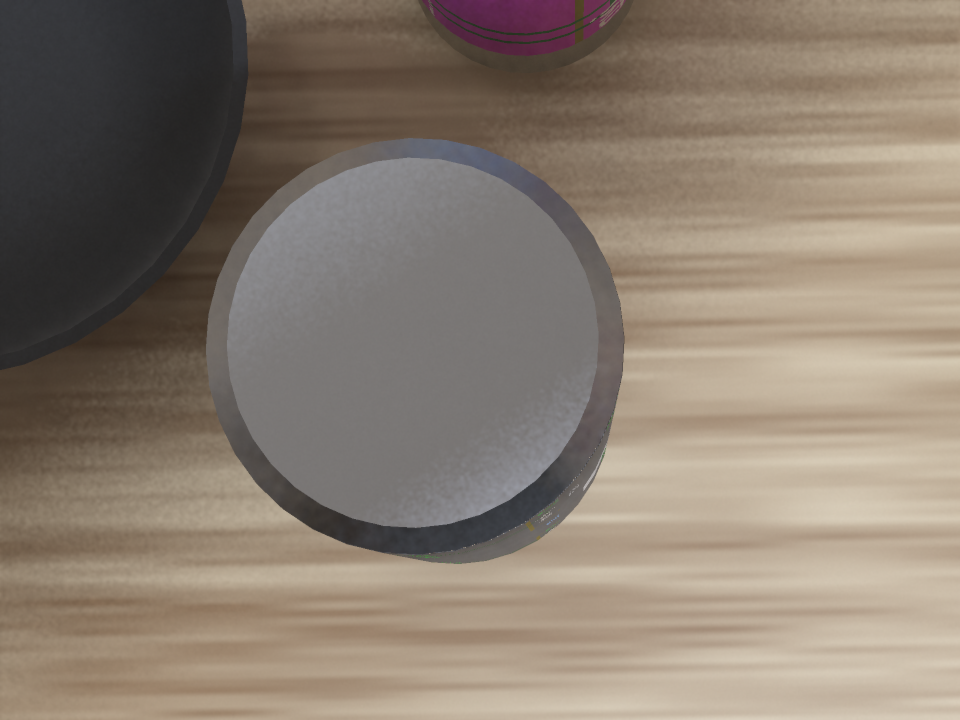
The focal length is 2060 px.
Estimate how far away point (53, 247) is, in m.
0.444
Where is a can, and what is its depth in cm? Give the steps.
Location: (418, 351)
Edges: (212, 301), (618, 391)
Size in the image = √((618 - 212)² + (391 - 301)²) = 416 px
True size ≈ 6.5 cm
Depth = focal length × true size / size in the image = 2060 × 6.5 / 416 = 32.2 cm
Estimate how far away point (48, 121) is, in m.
0.449
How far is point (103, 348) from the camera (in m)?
0.447
